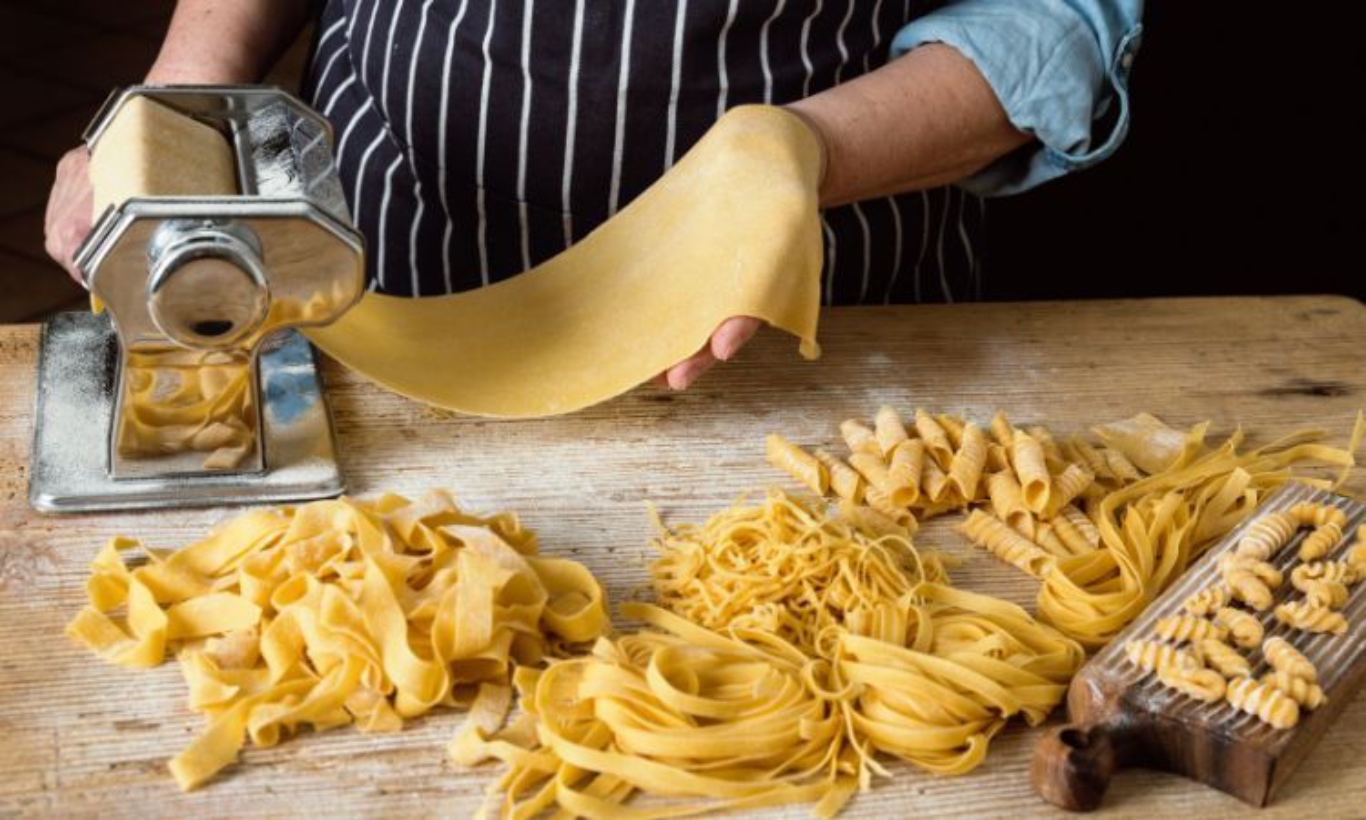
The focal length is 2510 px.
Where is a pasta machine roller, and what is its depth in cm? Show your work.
Position in the image: (201, 319)
Opposite edges: (139, 505), (281, 93)
Size in pixels = √((281 − 139)² + (505 − 93)²) = 436 px
Physical size ≈ 20.2 cm
Depth = focal length × physical size ÷ size in pixels = 2510 × 20.2 ÷ 436 = 116.3 cm
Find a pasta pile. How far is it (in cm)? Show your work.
Position in the image: (337, 616)
Opposite edges: (75, 638), (600, 594)
Size in pixels = √((600 − 75)² + (638 − 594)²) = 527 px
Physical size ≈ 22.5 cm
Depth = focal length × physical size ÷ size in pixels = 2510 × 22.5 ÷ 527 = 107.2 cm
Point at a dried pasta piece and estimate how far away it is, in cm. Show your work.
Position in the image: (1006, 543)
Opposite edges: (966, 520), (1051, 569)
Size in pixels = √((1051 − 966)² + (569 − 520)²) = 98 px
Physical size ≈ 4.7 cm
Depth = focal length × physical size ÷ size in pixels = 2510 × 4.7 ÷ 98 = 120.4 cm
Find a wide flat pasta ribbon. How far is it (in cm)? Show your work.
Position in the image: (618, 285)
Opposite edges: (388, 387), (815, 201)
Size in pixels = √((815 − 388)² + (387 − 201)²) = 466 px
Physical size ≈ 23.1 cm
Depth = focal length × physical size ÷ size in pixels = 2510 × 23.1 ÷ 466 = 124.4 cm
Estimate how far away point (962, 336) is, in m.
1.368
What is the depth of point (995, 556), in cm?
118.7
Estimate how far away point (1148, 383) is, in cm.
134.5
